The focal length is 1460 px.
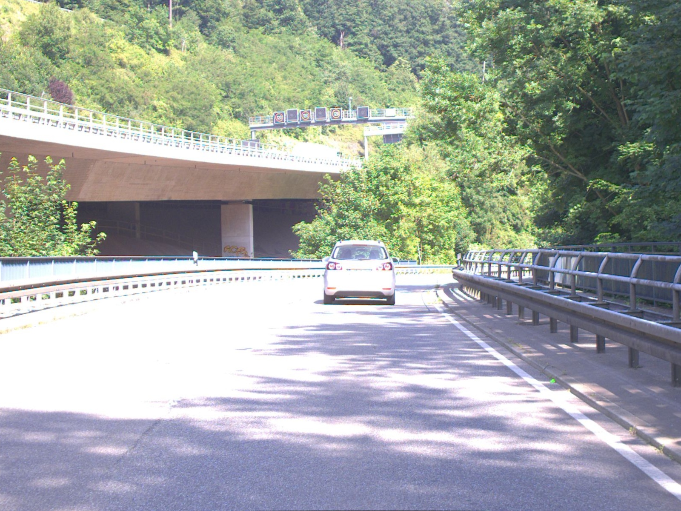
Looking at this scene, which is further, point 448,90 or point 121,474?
point 448,90

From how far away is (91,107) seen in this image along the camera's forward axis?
6558 centimetres

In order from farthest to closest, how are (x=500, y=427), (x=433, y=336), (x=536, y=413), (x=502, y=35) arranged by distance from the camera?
1. (x=502, y=35)
2. (x=433, y=336)
3. (x=536, y=413)
4. (x=500, y=427)

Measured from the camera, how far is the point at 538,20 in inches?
1770

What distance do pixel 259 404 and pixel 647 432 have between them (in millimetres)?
3749

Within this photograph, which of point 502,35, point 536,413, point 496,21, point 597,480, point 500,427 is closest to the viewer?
point 597,480

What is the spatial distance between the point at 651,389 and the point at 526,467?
4151 millimetres

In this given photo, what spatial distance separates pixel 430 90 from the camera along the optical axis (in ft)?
150

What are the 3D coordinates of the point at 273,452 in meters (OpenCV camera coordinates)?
(-0.47, 1.37, 10.22)

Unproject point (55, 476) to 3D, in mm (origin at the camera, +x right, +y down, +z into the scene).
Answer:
(-1819, 1399, 9332)

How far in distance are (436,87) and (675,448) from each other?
119ft

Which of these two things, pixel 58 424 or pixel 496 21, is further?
pixel 496 21

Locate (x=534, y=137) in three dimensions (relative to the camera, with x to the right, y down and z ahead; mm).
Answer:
(6130, -3703, 46040)

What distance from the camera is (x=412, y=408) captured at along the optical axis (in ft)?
42.4

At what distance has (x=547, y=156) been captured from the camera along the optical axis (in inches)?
1840

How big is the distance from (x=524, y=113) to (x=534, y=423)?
1391 inches

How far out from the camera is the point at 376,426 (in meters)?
11.6

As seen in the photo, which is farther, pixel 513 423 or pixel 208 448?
pixel 513 423

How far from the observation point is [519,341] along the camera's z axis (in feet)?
65.3

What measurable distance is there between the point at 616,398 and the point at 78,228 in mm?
30901

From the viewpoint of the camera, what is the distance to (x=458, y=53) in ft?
150

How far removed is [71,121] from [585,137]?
92.1 ft

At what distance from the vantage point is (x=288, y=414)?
12.4 meters
